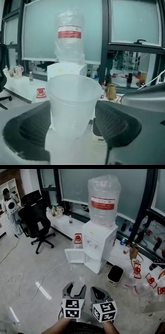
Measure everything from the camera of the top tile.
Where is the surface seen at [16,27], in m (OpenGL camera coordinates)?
(-1.526, 1.198, -1.190)

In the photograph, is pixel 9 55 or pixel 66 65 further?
pixel 9 55

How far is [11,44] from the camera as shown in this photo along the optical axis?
1.332 metres

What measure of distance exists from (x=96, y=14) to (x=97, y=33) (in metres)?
0.293

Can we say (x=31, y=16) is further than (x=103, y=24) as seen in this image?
Yes

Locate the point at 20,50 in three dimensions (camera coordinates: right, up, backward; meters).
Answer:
(-1.298, 0.606, -1.289)

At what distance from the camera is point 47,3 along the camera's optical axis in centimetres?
90.2

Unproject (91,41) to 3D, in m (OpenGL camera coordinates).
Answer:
(0.139, 0.570, -1.034)

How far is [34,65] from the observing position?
1.513m

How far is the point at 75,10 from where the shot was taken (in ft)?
1.524

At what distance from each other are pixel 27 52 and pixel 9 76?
71.2cm

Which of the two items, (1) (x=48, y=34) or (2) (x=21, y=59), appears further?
(2) (x=21, y=59)

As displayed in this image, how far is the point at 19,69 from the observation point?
1.335 m

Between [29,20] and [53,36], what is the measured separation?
2.443ft

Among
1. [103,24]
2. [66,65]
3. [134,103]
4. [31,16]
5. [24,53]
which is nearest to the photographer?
[134,103]

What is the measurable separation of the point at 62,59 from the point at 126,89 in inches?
42.41

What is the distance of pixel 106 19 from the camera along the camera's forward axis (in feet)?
2.693

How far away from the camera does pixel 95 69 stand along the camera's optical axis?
52.69 inches

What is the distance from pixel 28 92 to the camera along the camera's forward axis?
1.234 metres

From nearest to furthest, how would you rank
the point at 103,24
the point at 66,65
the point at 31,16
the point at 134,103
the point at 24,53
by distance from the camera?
the point at 134,103, the point at 66,65, the point at 103,24, the point at 31,16, the point at 24,53

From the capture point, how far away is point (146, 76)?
4.449ft

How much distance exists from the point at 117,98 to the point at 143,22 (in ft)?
3.606

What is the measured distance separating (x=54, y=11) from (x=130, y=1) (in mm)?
1214
